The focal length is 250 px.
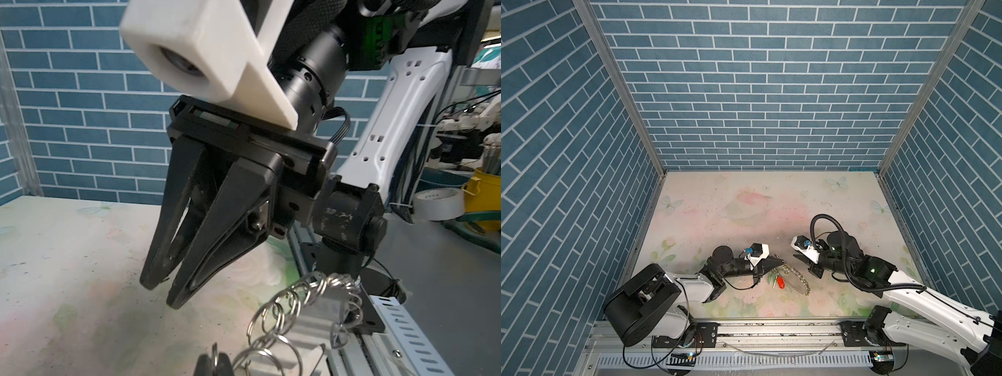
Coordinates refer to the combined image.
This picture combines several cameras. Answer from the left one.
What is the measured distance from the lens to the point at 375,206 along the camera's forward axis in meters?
0.340

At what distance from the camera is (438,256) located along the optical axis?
21.48 inches

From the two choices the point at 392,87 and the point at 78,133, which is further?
the point at 78,133

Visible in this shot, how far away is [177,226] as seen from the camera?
0.117m

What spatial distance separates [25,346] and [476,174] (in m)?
0.928

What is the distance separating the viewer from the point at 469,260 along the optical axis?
0.544 m

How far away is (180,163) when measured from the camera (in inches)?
4.91

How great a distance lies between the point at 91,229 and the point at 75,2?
0.474m

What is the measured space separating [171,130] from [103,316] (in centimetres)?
29.6

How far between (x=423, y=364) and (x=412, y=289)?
14.6 centimetres

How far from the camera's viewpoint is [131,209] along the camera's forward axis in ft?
1.947

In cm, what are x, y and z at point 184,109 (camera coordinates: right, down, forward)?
(-3.8, -3.9, 14.0)

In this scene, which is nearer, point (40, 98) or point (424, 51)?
point (424, 51)

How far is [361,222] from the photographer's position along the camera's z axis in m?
0.329

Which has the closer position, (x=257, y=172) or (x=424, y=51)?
(x=257, y=172)

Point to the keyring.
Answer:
[291, 305]

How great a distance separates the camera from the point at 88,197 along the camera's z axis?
2.253 feet

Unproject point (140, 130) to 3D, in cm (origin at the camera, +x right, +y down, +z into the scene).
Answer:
(-28.9, -13.7, 63.9)
